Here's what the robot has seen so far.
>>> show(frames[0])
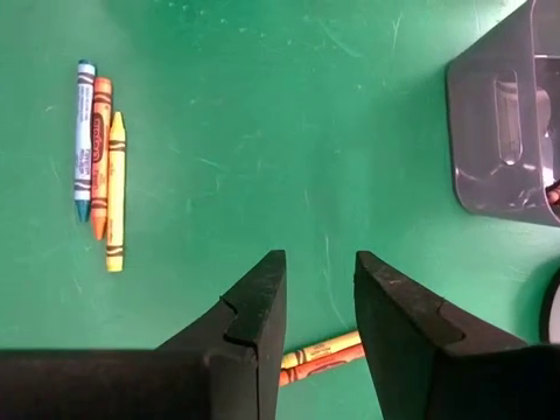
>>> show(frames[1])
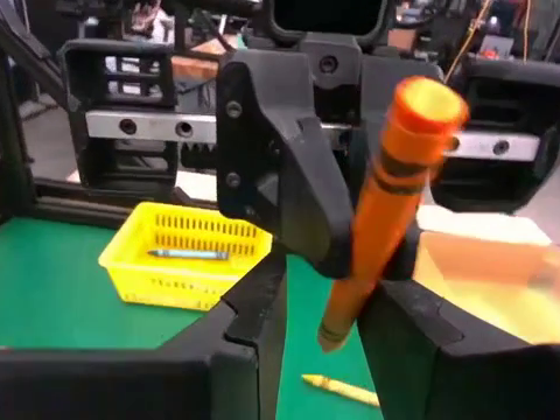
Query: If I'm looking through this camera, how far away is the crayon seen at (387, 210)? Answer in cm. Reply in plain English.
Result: It's about 6 centimeters away.
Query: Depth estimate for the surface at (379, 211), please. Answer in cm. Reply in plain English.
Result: Estimated at 6 centimeters.
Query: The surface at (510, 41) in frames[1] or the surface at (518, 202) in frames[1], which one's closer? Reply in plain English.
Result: Going with the surface at (518, 202) in frames[1].
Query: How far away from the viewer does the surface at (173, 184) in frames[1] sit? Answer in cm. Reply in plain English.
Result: That's 16 centimeters.
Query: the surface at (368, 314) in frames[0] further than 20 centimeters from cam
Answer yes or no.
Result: No
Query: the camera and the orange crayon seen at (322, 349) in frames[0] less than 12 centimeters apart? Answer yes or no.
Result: No
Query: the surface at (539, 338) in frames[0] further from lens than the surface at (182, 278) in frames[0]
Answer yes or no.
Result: Yes
